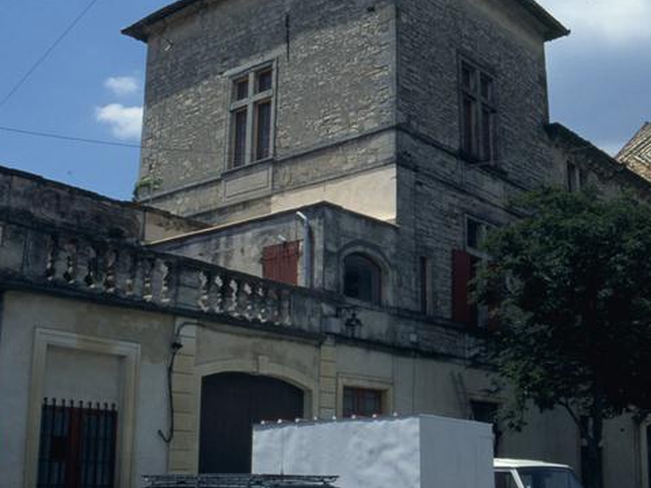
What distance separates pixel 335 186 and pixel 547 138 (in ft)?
28.5

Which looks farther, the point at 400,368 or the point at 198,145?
the point at 198,145

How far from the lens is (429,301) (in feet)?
73.2

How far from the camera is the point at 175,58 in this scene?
93.1 feet

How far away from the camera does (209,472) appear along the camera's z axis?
51.8 feet

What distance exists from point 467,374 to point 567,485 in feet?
26.6

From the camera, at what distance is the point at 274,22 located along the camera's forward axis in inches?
1011

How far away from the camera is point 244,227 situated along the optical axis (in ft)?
70.0

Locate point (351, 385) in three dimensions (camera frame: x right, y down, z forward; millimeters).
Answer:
(531, 2837, 18876)

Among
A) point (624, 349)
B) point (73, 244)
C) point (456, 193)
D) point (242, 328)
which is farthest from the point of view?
point (456, 193)

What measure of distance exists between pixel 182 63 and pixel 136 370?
15.6 m

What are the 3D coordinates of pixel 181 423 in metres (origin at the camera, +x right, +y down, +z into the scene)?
(-2.27, 2.82, 14.87)

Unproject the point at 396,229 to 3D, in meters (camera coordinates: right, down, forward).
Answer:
(1.64, -0.33, 21.56)

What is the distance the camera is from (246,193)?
25.0 metres

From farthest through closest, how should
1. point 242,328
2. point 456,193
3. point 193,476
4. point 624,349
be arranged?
point 456,193
point 624,349
point 242,328
point 193,476

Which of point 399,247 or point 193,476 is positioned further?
point 399,247

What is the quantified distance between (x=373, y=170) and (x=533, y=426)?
27.1 ft

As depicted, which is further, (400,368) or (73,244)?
(400,368)

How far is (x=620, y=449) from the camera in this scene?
29.0m

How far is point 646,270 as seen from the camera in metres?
19.6

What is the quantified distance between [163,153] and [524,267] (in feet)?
40.5

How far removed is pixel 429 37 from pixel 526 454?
11.0m

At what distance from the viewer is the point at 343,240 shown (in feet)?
65.8
